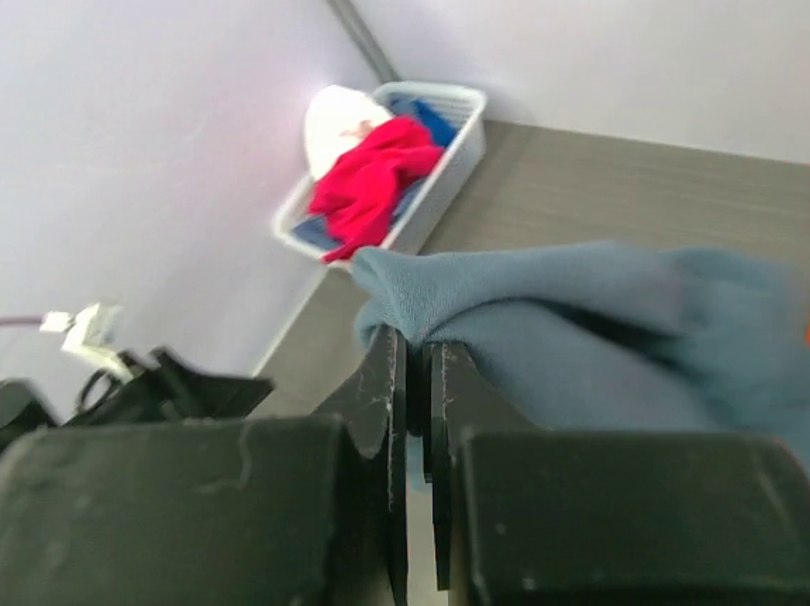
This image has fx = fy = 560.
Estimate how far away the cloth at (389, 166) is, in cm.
84.2
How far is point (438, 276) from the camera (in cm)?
14.2
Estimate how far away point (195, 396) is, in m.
0.485
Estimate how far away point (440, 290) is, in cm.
13.8
